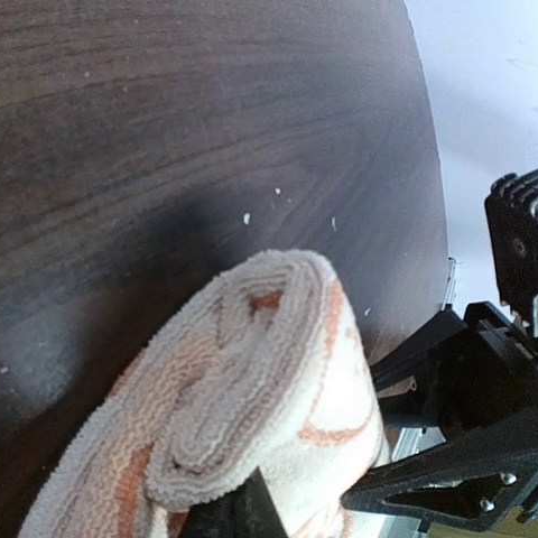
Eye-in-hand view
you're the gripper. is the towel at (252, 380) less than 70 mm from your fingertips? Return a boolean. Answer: True
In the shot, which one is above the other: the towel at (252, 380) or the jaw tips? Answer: The towel at (252, 380)
